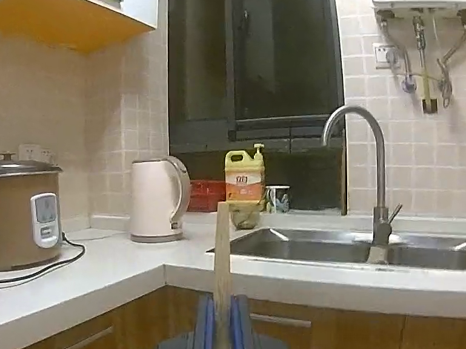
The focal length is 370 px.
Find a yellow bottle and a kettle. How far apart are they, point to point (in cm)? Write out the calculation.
Yellow bottle: at (244, 181), depth ≈ 135.8 cm
Kettle: at (158, 199), depth ≈ 104.0 cm
Difference across the image ≈ 27.3 cm
Depth difference = 135.8 − 104.0 = 31.8 cm
Distance = √(difference across the image² + depth difference²) = √(27.3² + 31.8²) = 41.9 cm
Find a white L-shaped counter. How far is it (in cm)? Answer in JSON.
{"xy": [116, 275], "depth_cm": 71.3}
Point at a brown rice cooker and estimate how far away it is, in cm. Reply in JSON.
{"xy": [9, 215], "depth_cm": 71.6}
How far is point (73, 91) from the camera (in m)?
1.25
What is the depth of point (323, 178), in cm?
126.7
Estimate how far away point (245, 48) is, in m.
1.34
